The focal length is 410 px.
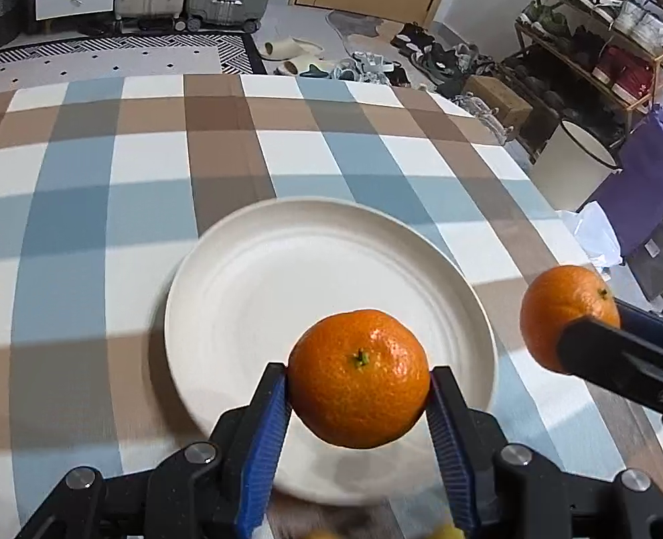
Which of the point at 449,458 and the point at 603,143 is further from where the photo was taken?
the point at 603,143

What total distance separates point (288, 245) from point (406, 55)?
2335 mm

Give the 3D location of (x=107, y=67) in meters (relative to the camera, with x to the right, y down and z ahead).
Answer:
(-0.919, -0.808, 1.345)

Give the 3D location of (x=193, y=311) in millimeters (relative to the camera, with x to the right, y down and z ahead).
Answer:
(-99, 30, 284)

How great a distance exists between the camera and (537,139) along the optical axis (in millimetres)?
1751

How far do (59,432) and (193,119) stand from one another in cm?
36.4

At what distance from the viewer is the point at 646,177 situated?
4.168ft

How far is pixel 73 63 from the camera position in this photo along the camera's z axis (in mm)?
1332

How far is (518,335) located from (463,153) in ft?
0.995

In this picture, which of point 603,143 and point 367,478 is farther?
point 603,143

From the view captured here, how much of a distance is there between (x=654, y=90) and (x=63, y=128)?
2032 millimetres

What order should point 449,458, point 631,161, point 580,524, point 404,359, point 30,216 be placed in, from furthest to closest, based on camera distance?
point 631,161 > point 30,216 > point 404,359 > point 449,458 > point 580,524

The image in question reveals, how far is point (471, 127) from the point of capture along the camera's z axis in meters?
0.630

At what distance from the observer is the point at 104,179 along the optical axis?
0.354 meters

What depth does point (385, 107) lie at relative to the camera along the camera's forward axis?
58.2 centimetres

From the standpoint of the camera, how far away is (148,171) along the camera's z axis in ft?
1.231

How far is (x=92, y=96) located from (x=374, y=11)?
3036 millimetres

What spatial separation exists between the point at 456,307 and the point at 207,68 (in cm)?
152.5

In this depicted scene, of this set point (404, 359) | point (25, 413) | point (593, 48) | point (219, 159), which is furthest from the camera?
point (593, 48)

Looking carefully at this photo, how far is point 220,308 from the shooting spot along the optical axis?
0.990 feet

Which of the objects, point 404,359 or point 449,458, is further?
point 404,359

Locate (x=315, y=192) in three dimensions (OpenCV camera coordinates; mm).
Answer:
(-17, -80, 420)

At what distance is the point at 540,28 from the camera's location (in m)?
1.602
